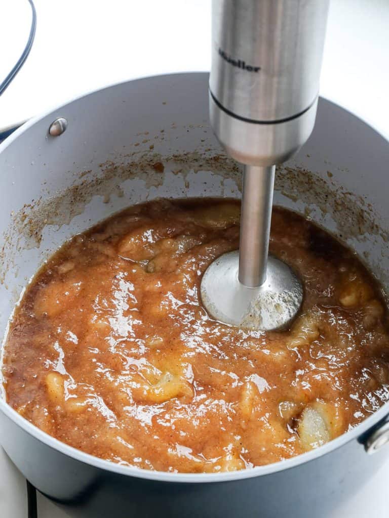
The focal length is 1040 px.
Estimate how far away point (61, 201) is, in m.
0.97
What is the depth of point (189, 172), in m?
1.02
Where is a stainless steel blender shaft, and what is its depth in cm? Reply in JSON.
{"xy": [256, 224], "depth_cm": 78.0}
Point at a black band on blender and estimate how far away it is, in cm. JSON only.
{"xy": [261, 122], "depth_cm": 65.0}
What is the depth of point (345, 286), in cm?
92.6
